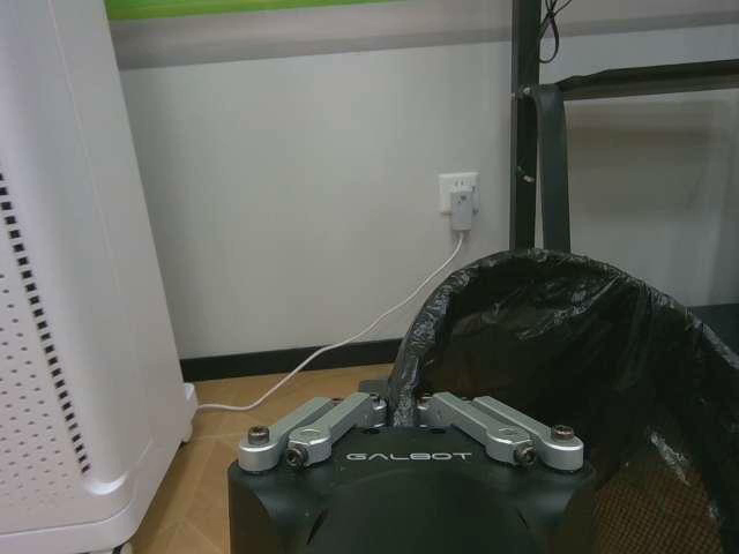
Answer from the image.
A string stretched from the spot at <407, 85> to the spot at <246, 118> would measure thirty-four centimetres.
Comparing the spot at <308, 344> with the spot at <644, 85>, the object at greater depth is the spot at <308, 344>.
The depth of the spot at <34, 416> is fifty centimetres.
Seen from the camera, the spot at <53, 268> lies at a depth of forty-seven centimetres.
